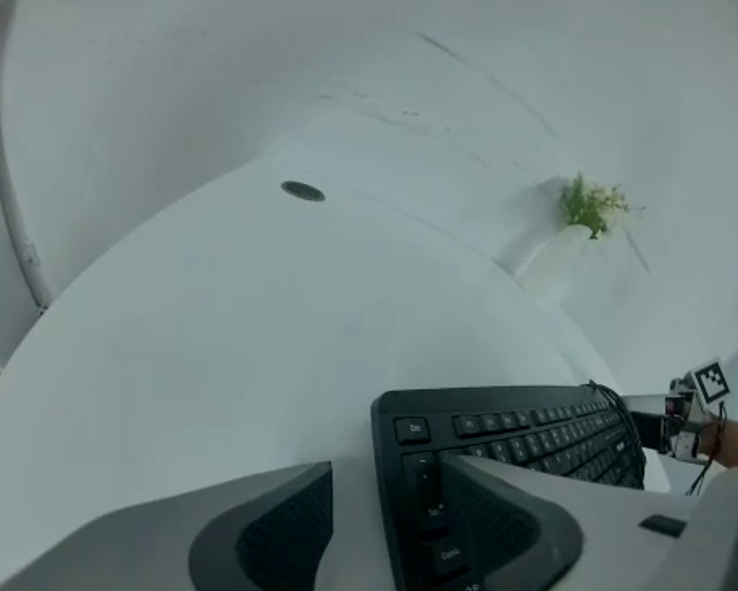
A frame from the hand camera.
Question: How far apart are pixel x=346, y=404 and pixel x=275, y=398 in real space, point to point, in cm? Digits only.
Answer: 4.4

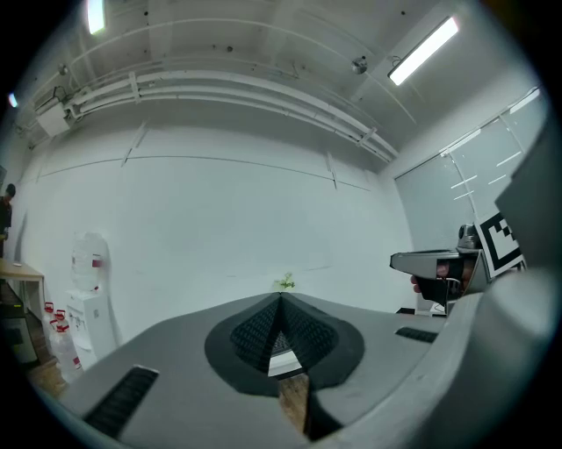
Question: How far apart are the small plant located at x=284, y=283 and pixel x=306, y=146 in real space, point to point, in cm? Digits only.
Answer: 206.0

